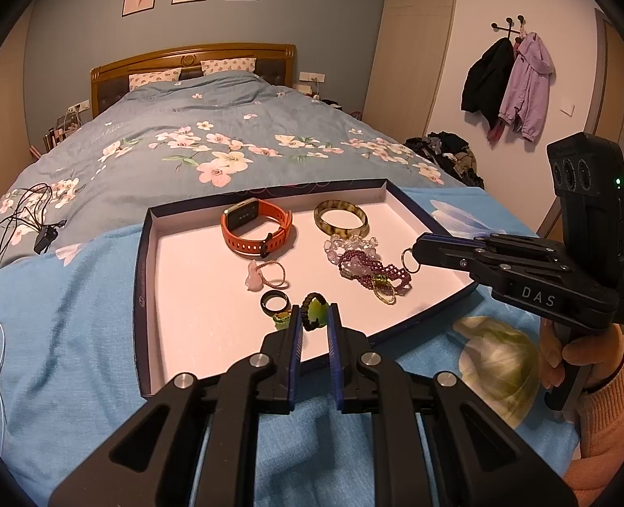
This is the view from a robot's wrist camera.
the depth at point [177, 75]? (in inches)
51.6 in.
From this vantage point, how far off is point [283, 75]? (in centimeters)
173.0 cm.
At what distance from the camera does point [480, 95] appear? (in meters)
1.025 m.
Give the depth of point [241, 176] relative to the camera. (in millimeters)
451 mm.
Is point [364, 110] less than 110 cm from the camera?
Nope.
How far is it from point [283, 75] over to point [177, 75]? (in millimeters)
909 mm.
